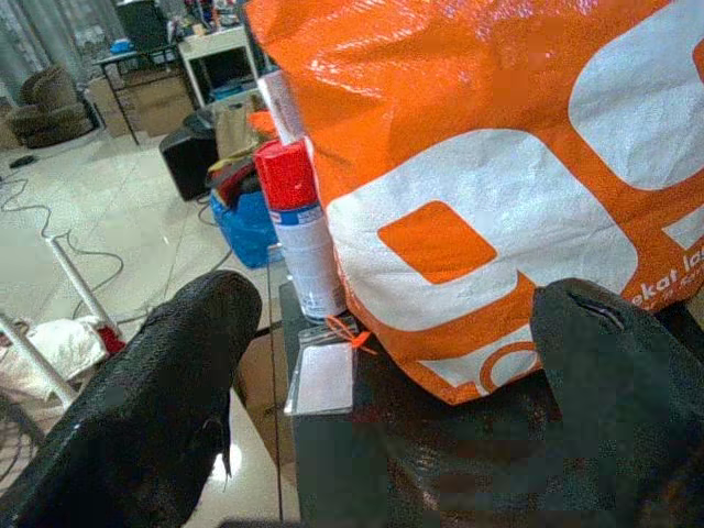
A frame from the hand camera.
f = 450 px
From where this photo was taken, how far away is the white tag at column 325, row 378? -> 0.406 meters.
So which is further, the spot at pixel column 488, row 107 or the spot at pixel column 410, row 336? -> The spot at pixel column 410, row 336.
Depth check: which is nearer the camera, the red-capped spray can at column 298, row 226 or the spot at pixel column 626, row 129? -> The spot at pixel column 626, row 129.
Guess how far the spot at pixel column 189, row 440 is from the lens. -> 0.070 meters.
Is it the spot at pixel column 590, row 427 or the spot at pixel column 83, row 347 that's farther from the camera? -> The spot at pixel column 83, row 347.
